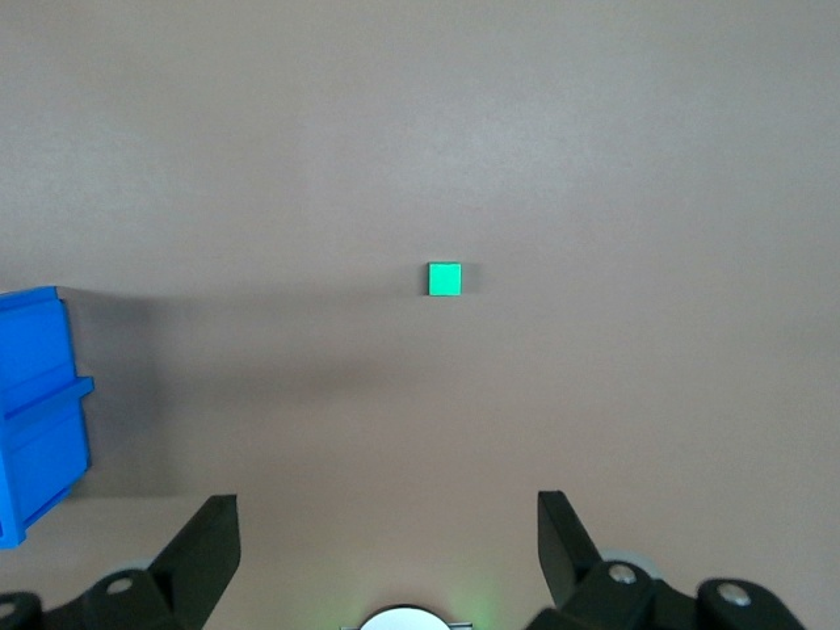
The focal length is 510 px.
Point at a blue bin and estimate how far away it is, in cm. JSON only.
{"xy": [42, 390], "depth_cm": 57.9}
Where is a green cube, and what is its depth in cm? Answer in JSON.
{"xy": [444, 274], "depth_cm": 58.1}
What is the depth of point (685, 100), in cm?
57.3
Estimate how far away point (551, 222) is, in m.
0.60
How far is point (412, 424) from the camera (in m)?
0.66
